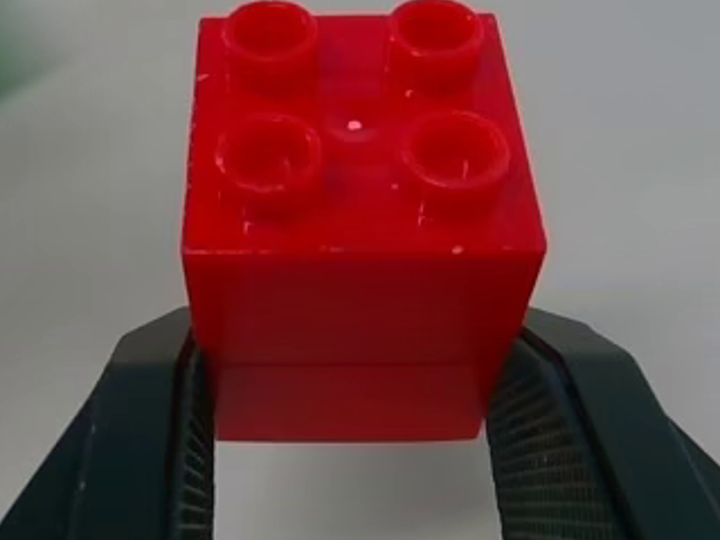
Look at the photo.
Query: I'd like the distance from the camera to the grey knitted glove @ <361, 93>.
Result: Not visible.
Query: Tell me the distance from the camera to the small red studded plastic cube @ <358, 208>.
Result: About 3.0 inches.
